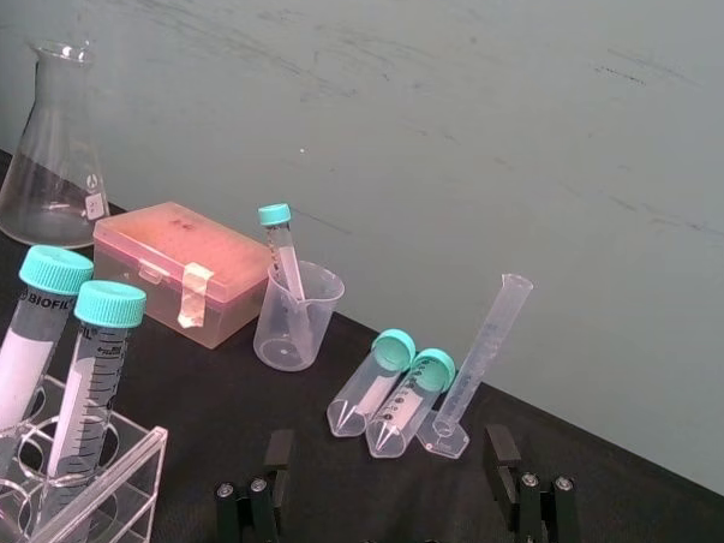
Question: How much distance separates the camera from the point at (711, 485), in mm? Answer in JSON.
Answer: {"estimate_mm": 617}

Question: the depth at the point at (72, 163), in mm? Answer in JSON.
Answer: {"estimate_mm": 371}

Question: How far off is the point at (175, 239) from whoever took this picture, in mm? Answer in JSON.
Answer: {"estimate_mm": 356}

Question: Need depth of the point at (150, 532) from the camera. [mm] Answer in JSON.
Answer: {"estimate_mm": 204}

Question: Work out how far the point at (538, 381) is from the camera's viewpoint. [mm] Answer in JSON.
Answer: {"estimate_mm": 656}

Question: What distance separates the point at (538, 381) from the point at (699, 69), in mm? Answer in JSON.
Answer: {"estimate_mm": 414}

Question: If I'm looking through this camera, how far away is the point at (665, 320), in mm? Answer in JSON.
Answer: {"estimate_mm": 575}

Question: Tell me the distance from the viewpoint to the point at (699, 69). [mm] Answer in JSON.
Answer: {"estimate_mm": 492}

